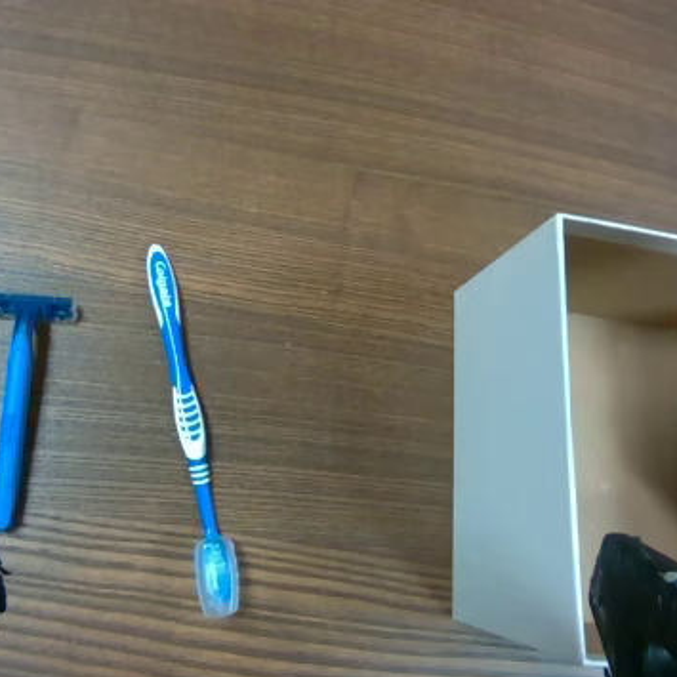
Query: what depth is the blue razor at (33, 307) at
Roughly is fine. Tell me briefly.
Result: The blue razor at (33, 307) sits about 303 mm away.
Query: how far left-right is the blue toothbrush at (214, 546) relative to the hand
Roughly is fine. Tell me briefly.
Result: Looks like 38 mm left.
Query: I'm aiming for the blue razor at (33, 307): left or right from here? Tell me briefly.
Result: The blue razor at (33, 307)? left.
Query: Operator check: the box at (595, 451) left or right of TCP? Tell me briefly.
Result: Pretty sure it's right.
